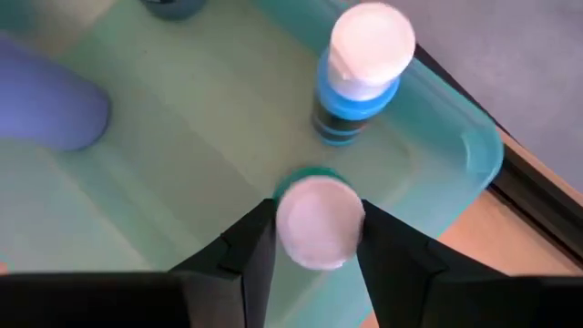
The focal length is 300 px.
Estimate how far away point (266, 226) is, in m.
0.081
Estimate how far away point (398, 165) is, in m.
0.189
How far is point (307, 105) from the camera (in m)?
0.196
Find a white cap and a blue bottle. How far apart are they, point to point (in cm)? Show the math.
White cap: at (373, 35), depth ≈ 9.3 cm
Blue bottle: at (53, 104), depth ≈ 15.3 cm
Offset across the image ≈ 15.1 cm
Depth offset = 15.3 - 9.3 = 6.0 cm
Distance = √(offset across the image² + depth offset²) = √(15.1² + 6.0²) = 16.2 cm
